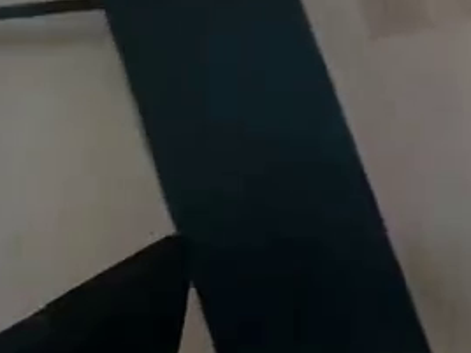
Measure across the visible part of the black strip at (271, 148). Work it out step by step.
Physical span ≈ 6.4 cm
Endpoints: (165, 188), (343, 123)
Span in pixels = √((343 - 165)² + (188 - 123)²) = 189 px
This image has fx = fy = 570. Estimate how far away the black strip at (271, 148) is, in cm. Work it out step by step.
Depth = focal length · physical span / span in pixels = 570 · 6.4 / 189 = 19.3 cm
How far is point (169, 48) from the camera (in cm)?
19.7
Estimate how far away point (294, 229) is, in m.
0.190
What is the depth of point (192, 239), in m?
0.189
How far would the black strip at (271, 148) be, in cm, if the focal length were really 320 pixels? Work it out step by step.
Depth = focal length · physical span / span in pixels = 320 · 6.4 / 189 = 10.8 cm
